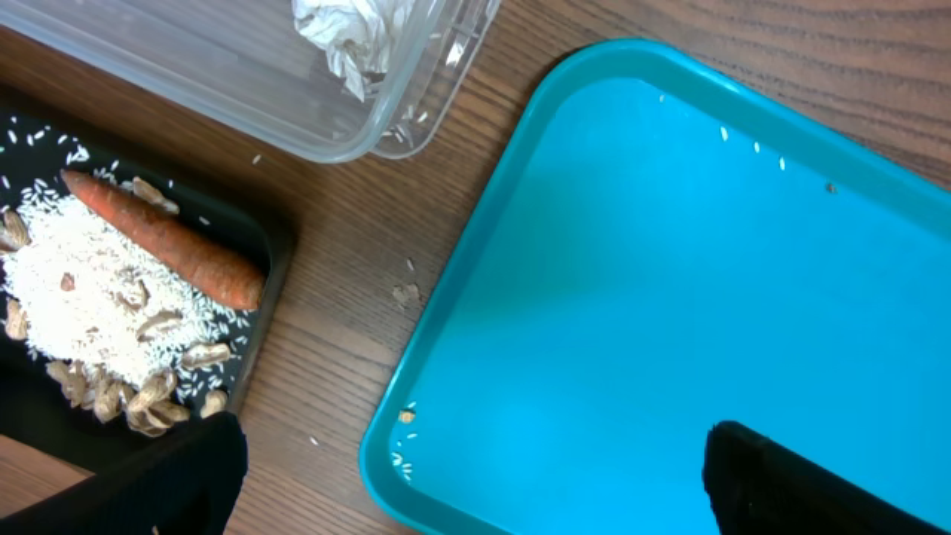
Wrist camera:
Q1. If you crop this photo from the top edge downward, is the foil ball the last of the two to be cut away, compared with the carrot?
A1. no

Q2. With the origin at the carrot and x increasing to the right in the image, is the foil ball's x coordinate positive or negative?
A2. positive

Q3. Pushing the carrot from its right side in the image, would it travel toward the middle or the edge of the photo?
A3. the edge

